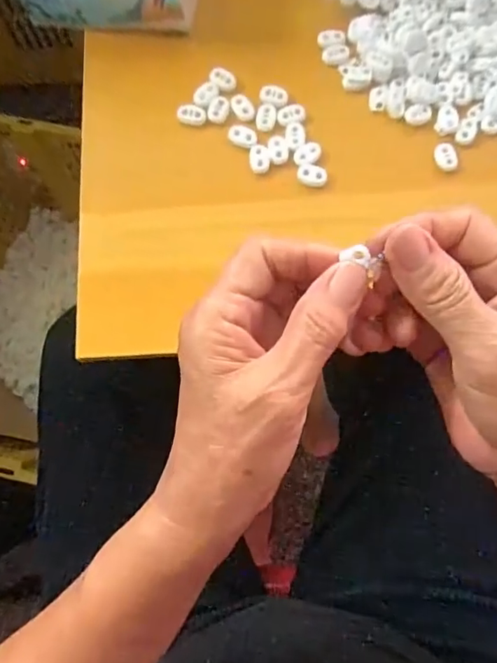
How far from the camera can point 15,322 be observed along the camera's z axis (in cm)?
83.0

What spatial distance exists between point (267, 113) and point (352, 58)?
85mm

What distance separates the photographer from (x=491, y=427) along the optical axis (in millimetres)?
206

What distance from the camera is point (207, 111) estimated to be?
0.401 m

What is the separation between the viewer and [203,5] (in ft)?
1.402

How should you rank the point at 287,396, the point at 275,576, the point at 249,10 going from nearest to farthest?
1. the point at 287,396
2. the point at 275,576
3. the point at 249,10

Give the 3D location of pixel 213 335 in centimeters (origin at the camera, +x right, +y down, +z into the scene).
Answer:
(-1.4, 0.2, 20.7)

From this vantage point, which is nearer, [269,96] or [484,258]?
[484,258]

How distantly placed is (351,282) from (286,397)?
5.6 cm

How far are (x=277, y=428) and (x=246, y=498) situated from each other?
0.111 feet

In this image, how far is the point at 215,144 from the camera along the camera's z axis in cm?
39.4

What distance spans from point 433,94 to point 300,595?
1.305 feet

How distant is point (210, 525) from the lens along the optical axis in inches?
8.13

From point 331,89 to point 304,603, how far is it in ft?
1.296

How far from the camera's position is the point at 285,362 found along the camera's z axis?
198 millimetres

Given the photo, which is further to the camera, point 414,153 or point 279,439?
point 414,153

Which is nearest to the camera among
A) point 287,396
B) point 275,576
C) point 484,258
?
point 287,396

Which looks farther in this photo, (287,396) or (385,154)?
(385,154)

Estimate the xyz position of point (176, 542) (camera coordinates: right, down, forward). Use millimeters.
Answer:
(-30, 87, 211)

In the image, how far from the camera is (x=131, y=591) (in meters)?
0.216

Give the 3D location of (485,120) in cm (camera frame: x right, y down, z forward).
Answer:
(18.5, -16.5, 40.1)

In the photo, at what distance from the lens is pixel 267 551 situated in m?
0.391

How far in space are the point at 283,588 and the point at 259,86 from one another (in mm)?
388
